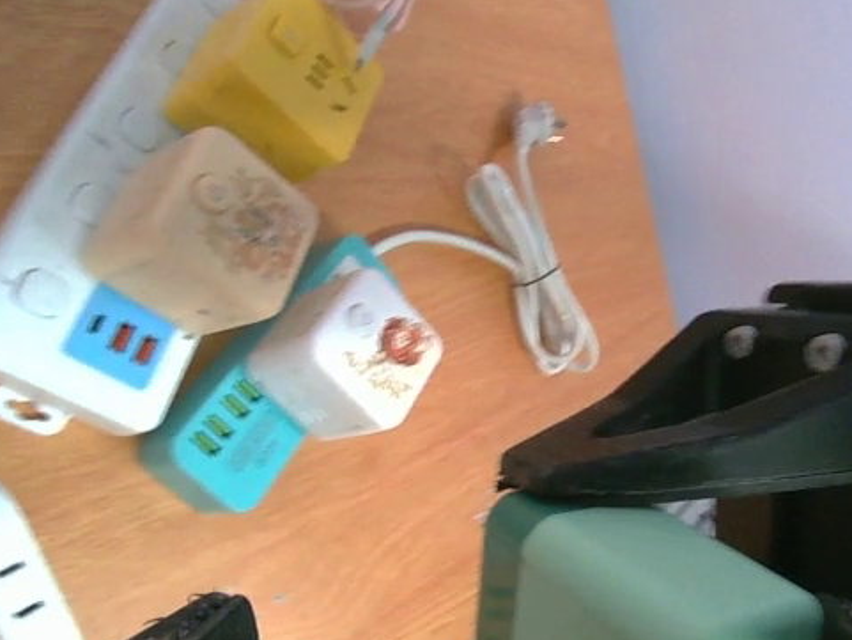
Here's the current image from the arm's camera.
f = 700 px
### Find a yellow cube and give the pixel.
[280, 66]

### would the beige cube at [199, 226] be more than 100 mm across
nope

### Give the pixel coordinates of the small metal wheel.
This image doesn't seem to have a small metal wheel in it.

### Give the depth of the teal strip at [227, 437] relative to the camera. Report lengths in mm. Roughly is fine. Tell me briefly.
From the viewpoint of this photo, the teal strip at [227, 437] is 304 mm away.

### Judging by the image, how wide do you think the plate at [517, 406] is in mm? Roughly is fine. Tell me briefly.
I'd need a view that shows the plate, and this one doesn't.

